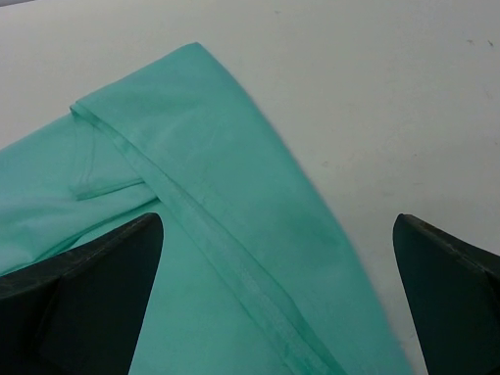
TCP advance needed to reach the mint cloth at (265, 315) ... 0.6 centimetres.
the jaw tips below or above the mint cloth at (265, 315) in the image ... Above.
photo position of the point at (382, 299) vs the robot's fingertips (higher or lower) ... Lower.
